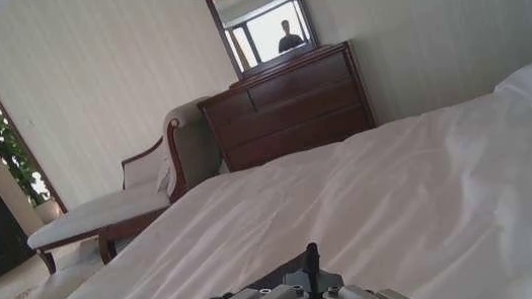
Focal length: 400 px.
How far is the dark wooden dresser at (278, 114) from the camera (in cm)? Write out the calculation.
Physical span ≈ 112.4 cm
Edges: (217, 140), (360, 81)
Span in pixels = √((360 − 217)² + (140 − 81)²) = 155 px
Distance from the camera = focal length × physical span ÷ span in pixels = 400 × 112.4 ÷ 155 = 290.1 cm
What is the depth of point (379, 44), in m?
2.992
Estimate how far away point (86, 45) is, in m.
3.418
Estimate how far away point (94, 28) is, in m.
3.348
